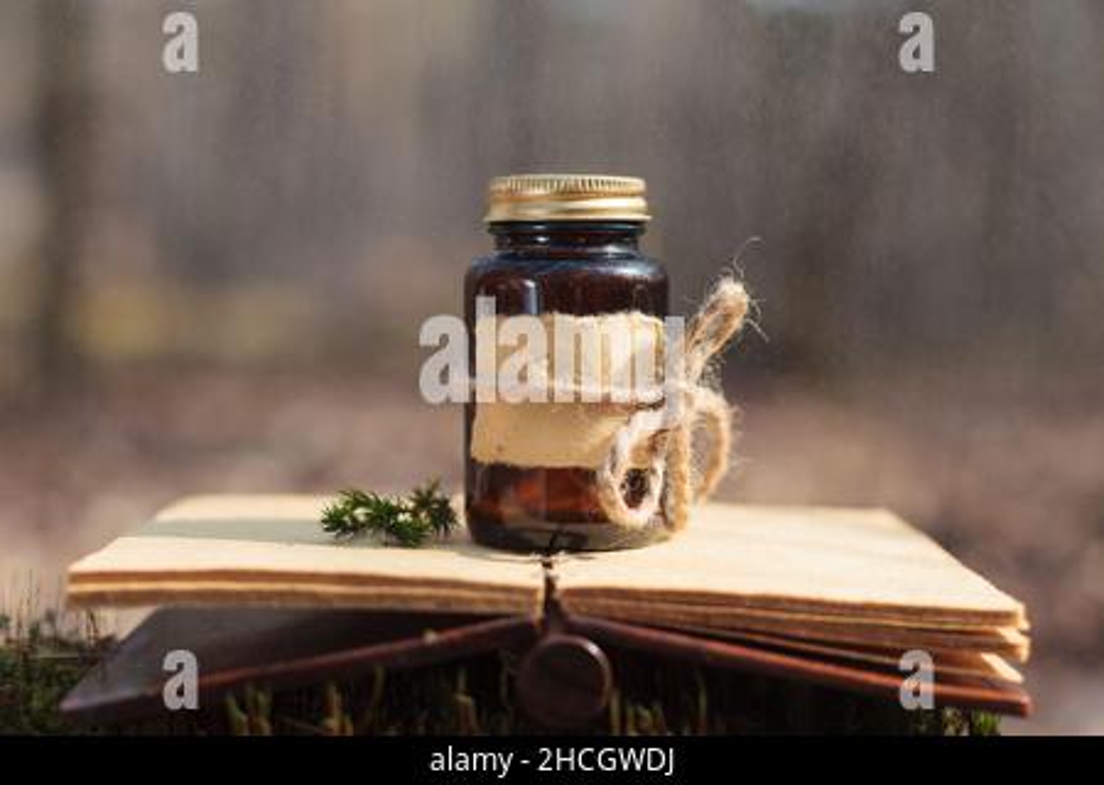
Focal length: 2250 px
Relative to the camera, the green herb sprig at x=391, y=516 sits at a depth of 635 mm.
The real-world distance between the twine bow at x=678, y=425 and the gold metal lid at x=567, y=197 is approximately 73 mm.
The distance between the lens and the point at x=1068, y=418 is 775 mm.
